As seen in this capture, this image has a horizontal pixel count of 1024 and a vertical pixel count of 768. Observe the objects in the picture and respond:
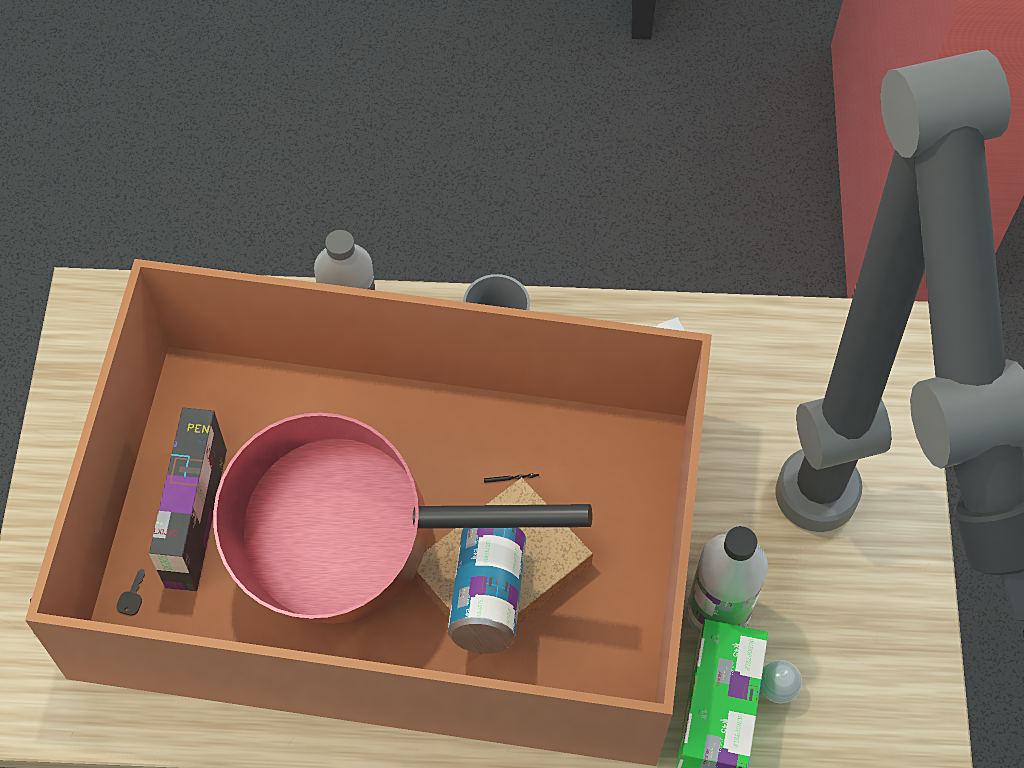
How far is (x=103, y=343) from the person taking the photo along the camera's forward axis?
6.143 ft

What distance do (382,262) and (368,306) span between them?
3.902 feet

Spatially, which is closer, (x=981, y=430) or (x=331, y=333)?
(x=981, y=430)

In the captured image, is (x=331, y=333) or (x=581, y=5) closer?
(x=331, y=333)

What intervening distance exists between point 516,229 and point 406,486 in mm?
1280

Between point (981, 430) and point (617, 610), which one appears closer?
point (981, 430)

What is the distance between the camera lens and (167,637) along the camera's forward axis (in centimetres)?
153.0

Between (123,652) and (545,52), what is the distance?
1.83m

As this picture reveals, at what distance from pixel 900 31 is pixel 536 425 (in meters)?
1.07

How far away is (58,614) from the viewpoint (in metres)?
1.60

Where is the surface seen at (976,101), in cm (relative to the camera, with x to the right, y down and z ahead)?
(33.9, -20.6, 121.6)

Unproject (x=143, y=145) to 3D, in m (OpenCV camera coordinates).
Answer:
(-0.668, -0.432, 3.018)

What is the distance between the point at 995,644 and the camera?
2.58 metres

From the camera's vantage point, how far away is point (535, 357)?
5.794 ft

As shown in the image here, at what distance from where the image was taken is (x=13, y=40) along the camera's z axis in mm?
3131

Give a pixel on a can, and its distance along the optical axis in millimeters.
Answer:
(487, 589), 1612 millimeters

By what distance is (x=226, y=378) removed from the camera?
1.85 m

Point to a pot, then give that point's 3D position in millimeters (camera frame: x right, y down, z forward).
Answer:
(338,518), at (-179, 139, 1719)

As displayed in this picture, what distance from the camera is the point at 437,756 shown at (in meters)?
1.65
